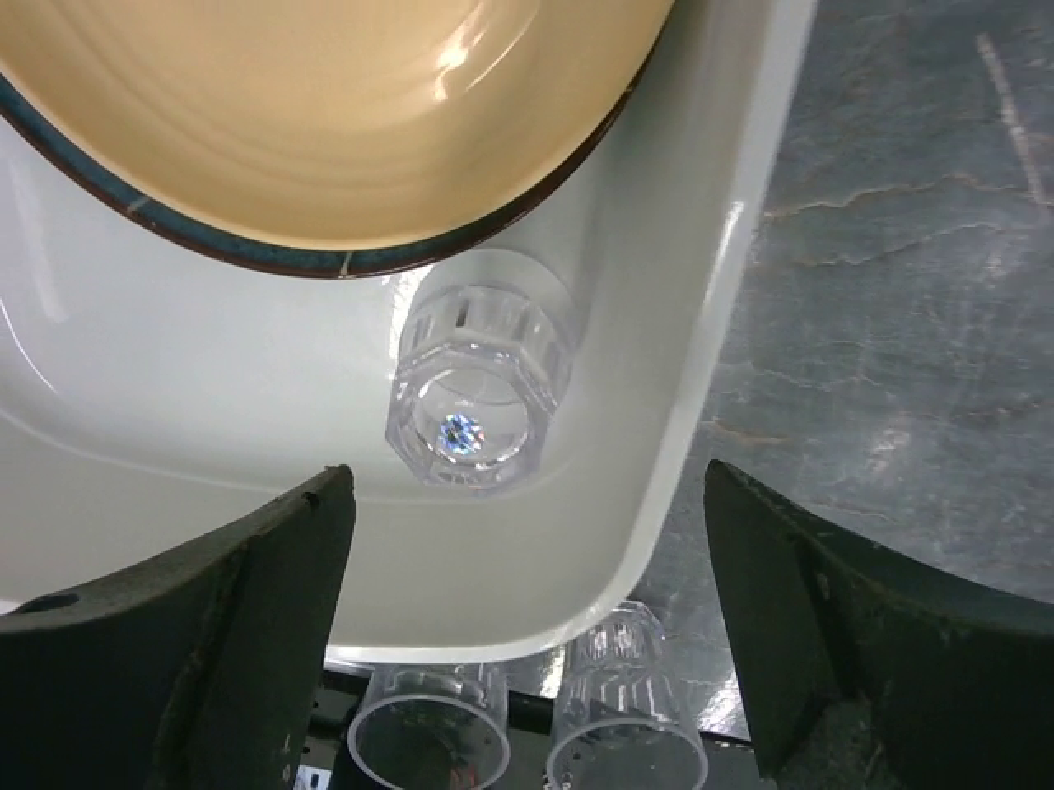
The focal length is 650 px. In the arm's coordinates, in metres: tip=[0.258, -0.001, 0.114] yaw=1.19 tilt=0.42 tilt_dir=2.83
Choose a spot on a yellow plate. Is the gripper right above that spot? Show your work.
Yellow plate: at (317, 124)
Spot straight below the gripper: (531, 414)
Offset right in the picture: about -0.066 m
Offset up in the picture: about 0.073 m
Picture right, in the arm's axes = (cos(yaw), sin(yaw)) = (cos(1.19), sin(1.19)) = (0.372, 0.928)
Picture up, in the arm's axes = (-sin(yaw), cos(yaw)) = (-0.928, 0.372)
Move = offset right * picture right + offset up * picture up = -0.066 * (0.372, 0.928) + 0.073 * (-0.928, 0.372) = (-0.092, -0.034) m
New position = tip + move = (0.258, -0.001) + (-0.092, -0.034) = (0.166, -0.035) m
Distance to move = sqrt((-0.092)^2 + (-0.034)^2) = 0.098 m
Lined up (within 0.02 m)? 0.098 >= 0.02, so no
